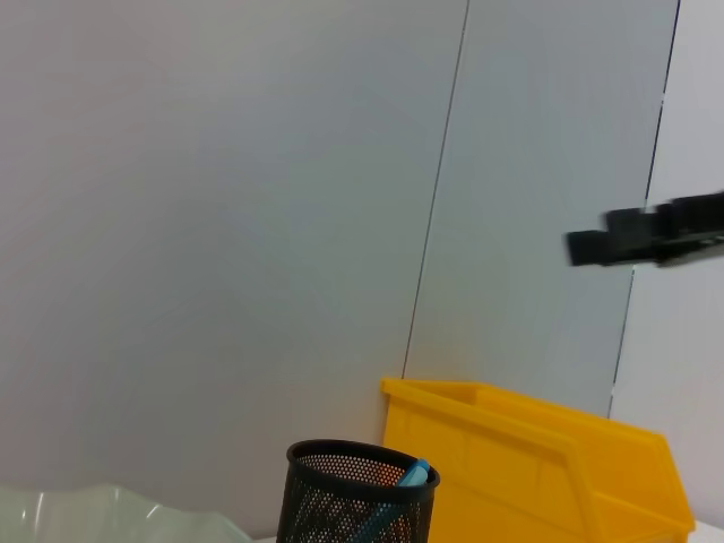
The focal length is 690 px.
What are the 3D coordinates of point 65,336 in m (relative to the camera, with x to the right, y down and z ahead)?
(-0.167, 0.036, 0.401)

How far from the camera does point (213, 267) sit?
46.1cm

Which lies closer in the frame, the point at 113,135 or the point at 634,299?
the point at 113,135

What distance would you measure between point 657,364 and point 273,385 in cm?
55.4

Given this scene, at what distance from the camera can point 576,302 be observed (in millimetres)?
798

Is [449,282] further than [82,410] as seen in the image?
Yes

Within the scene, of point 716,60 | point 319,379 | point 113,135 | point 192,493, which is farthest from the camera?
point 716,60

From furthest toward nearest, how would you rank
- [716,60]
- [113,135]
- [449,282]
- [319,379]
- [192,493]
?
[716,60], [449,282], [319,379], [192,493], [113,135]

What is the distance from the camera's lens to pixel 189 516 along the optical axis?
38.5cm

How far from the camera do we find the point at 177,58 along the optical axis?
42.8cm

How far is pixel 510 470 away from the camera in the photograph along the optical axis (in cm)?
49.0

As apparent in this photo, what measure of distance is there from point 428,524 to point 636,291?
62.4cm

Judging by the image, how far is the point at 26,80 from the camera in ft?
1.220

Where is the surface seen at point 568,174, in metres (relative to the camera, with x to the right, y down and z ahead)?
(0.233, -0.109, 0.753)

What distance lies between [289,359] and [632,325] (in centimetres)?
54.0

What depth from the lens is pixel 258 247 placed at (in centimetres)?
48.4

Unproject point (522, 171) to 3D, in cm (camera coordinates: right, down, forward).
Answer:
(16.8, -10.4, 69.3)

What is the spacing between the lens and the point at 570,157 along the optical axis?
2.470 feet

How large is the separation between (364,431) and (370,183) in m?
0.206

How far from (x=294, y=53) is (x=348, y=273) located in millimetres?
170

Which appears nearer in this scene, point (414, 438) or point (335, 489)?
point (335, 489)

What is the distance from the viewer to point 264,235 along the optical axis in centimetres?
48.6

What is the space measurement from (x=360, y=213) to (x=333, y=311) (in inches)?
3.20
